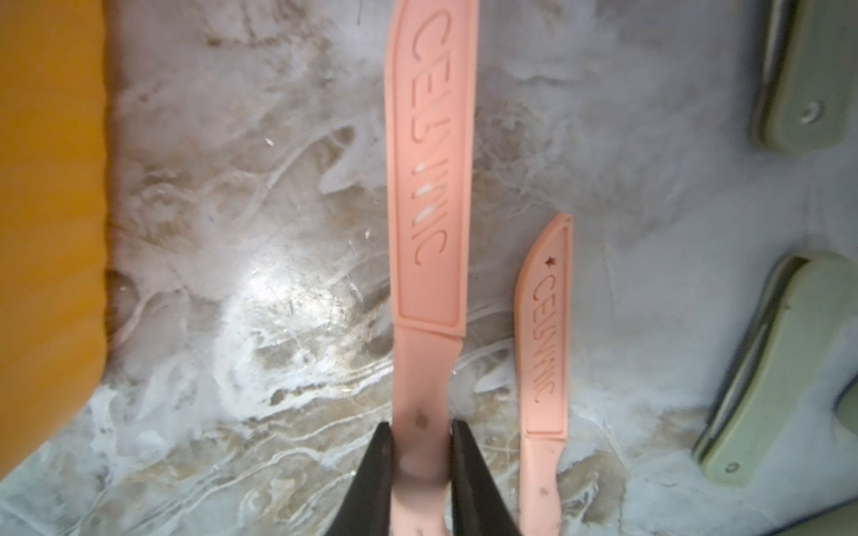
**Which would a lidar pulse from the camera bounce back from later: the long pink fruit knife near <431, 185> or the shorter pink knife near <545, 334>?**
The shorter pink knife.

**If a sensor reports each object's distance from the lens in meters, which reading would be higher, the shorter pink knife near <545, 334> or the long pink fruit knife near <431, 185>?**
The shorter pink knife.

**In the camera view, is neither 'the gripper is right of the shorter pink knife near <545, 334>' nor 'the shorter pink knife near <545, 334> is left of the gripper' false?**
No.

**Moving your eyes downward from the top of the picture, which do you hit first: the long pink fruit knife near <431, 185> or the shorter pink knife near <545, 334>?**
The long pink fruit knife.

